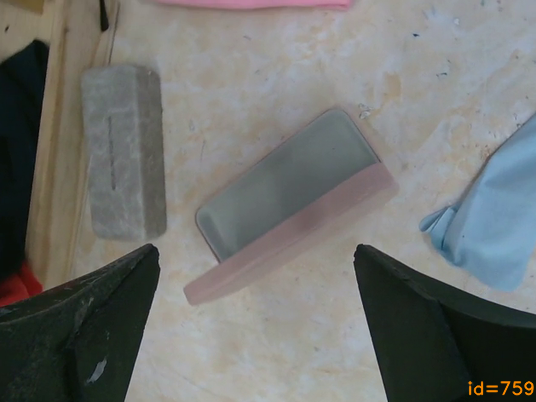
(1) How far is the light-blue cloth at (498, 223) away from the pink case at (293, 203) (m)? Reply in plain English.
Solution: The 3D distance between the light-blue cloth at (498, 223) and the pink case at (293, 203) comes to 0.147 m.
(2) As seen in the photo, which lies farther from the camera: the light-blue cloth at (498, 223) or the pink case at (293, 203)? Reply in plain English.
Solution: Depth comparison of the light-blue cloth at (498, 223) and the pink case at (293, 203): the farther is the pink case.
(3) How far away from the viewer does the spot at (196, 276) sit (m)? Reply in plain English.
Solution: The camera sees the spot at (196, 276) at a depth of 0.326 m.
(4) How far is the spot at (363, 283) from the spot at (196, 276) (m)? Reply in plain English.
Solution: The real-world distance between the spot at (363, 283) and the spot at (196, 276) is approximately 0.222 m.
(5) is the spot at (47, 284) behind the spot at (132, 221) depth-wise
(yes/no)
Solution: Yes
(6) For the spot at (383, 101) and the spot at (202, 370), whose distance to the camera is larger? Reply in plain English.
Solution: Ranking the spot at (383, 101) and the spot at (202, 370) by depth, the farther comes out as the spot at (202, 370).
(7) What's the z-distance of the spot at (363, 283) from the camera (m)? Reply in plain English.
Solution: The camera is separated from the spot at (363, 283) by 0.138 m.
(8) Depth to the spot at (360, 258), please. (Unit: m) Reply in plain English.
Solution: In camera coordinates, the spot at (360, 258) has a depth of 0.144 m.
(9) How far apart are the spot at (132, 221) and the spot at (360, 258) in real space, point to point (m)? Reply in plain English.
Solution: The segment joining the spot at (132, 221) and the spot at (360, 258) has a length of 0.229 m.
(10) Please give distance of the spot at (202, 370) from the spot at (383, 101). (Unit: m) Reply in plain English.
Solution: The actual distance between the spot at (202, 370) and the spot at (383, 101) is close to 0.303 m.
